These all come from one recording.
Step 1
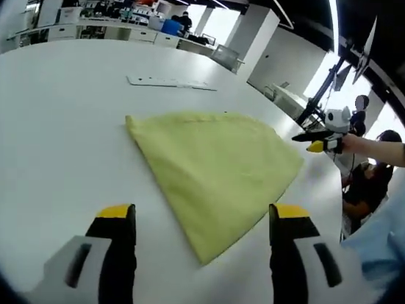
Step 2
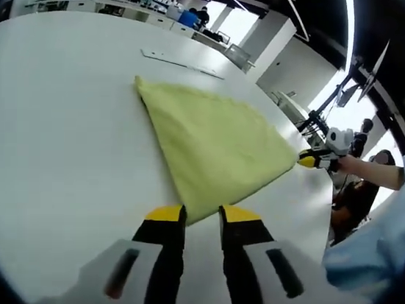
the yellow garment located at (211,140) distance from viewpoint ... 21.3 cm.
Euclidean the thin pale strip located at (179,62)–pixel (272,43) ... 427.0 cm.
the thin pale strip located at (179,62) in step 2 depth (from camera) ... 37.1 cm.
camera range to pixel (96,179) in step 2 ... 10.6 cm.
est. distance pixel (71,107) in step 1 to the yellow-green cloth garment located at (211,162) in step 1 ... 24.5 cm.
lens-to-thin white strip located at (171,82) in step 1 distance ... 37.8 cm.
